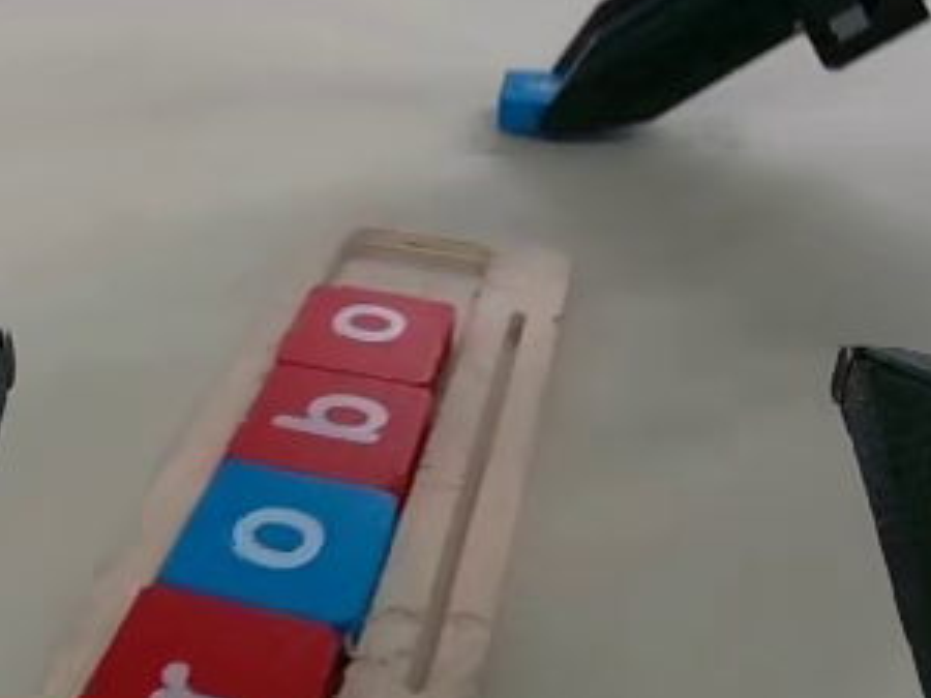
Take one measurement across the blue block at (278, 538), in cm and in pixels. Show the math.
True size ≈ 2.9 cm
Opposite edges: (193, 515), (378, 566)
Size in pixels = √((378 - 193)² + (566 - 515)²) = 192 px
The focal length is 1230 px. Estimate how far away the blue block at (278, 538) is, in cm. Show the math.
Distance = focal length · true size / size in pixels = 1230 · 2.9 / 192 = 18.6 cm
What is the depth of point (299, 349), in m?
0.227
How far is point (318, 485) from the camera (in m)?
0.191
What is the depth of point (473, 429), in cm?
21.5
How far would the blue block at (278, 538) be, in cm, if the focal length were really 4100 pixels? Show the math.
Distance = focal length · true size / size in pixels = 4100 · 2.9 / 192 = 61.9 cm
